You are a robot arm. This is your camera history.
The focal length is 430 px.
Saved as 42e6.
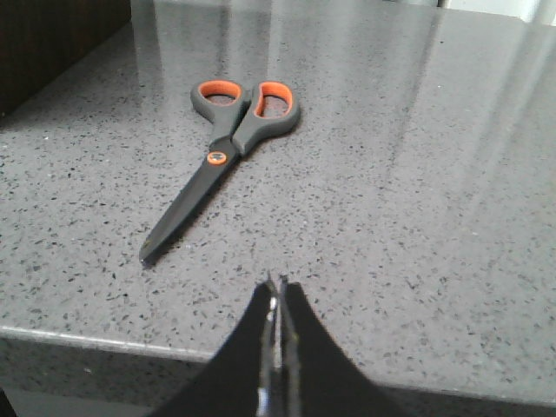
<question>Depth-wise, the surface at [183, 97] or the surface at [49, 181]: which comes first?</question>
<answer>The surface at [49, 181].</answer>
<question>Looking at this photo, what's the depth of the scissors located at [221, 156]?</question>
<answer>~24.0 cm.</answer>
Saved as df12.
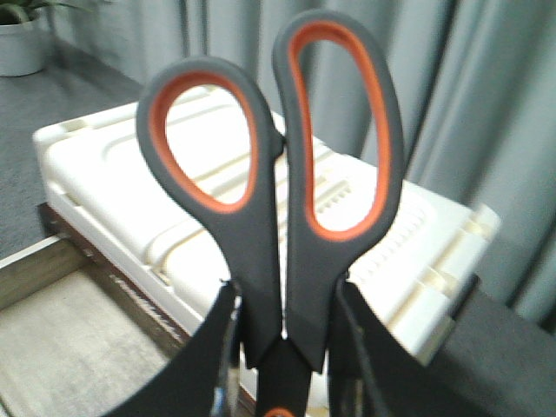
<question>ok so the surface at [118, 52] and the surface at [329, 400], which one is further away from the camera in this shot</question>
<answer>The surface at [118, 52].</answer>
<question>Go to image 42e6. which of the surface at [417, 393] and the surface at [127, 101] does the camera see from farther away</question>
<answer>The surface at [127, 101].</answer>
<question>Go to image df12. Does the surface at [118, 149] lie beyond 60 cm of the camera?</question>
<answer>No.</answer>
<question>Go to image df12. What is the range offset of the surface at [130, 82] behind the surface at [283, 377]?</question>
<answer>~85.3 cm.</answer>
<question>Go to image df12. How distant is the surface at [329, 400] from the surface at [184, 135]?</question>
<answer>~34.0 cm.</answer>
